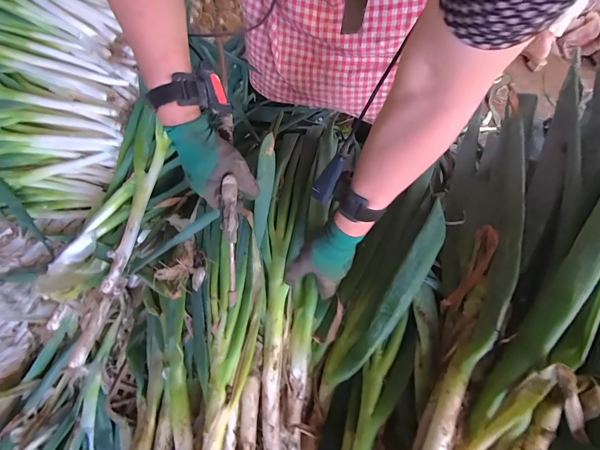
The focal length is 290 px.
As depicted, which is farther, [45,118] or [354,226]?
[45,118]

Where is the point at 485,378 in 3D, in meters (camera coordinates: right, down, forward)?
(0.236, 0.196, 0.395)

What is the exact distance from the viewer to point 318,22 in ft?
1.593

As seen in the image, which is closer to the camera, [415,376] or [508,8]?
[508,8]

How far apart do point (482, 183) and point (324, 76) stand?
34.3cm

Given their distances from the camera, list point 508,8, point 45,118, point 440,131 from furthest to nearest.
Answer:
1. point 45,118
2. point 440,131
3. point 508,8

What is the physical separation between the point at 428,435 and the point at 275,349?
229mm

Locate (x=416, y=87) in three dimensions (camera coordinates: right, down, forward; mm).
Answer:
(103, -122, 262)

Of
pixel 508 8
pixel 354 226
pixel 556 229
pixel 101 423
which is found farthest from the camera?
pixel 101 423

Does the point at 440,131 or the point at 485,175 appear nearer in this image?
the point at 440,131

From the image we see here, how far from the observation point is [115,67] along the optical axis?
2.592 ft

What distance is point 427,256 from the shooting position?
449 mm

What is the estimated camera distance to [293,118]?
0.683 meters

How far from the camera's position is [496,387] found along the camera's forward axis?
1.240ft

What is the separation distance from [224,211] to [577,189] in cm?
47.5

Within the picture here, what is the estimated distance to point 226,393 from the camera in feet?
1.461

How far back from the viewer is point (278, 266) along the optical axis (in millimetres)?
521

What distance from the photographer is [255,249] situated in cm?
50.7

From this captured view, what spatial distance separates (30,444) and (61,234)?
564 mm

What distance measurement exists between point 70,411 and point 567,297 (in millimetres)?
1019

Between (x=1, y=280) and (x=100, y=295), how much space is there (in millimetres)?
524

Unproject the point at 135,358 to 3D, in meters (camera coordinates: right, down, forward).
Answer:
(-0.318, 0.255, 0.561)

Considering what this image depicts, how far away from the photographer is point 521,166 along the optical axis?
45.3 centimetres
